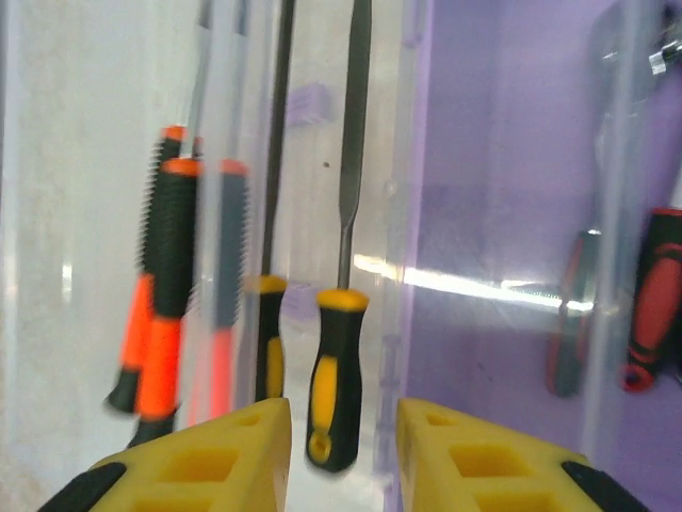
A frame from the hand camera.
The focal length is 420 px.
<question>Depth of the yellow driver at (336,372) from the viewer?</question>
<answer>13.2 cm</answer>
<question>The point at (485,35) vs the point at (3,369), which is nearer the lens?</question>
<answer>the point at (485,35)</answer>
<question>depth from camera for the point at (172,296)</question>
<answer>12.1 cm</answer>
